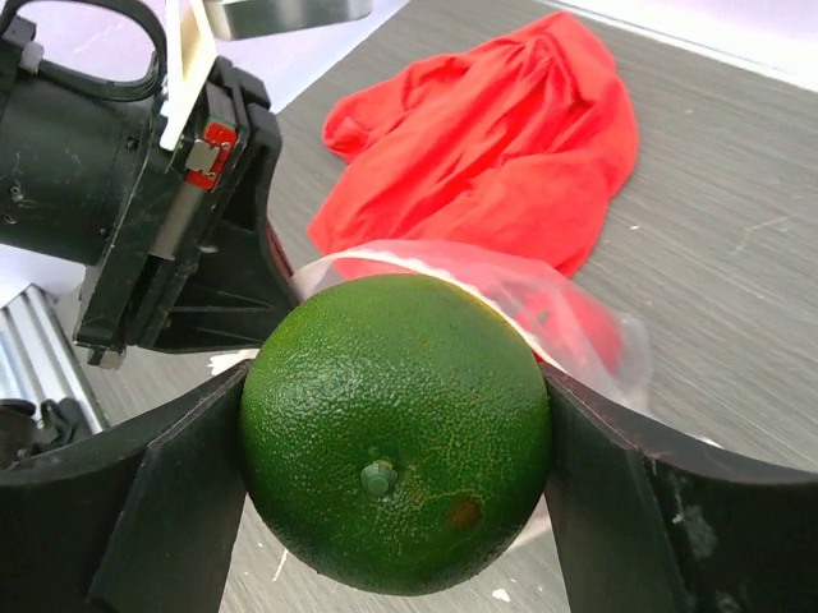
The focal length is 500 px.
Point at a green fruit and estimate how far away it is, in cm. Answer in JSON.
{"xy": [396, 415], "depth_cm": 9.8}
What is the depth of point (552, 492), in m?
0.126
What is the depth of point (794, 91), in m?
0.460
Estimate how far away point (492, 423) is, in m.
0.100
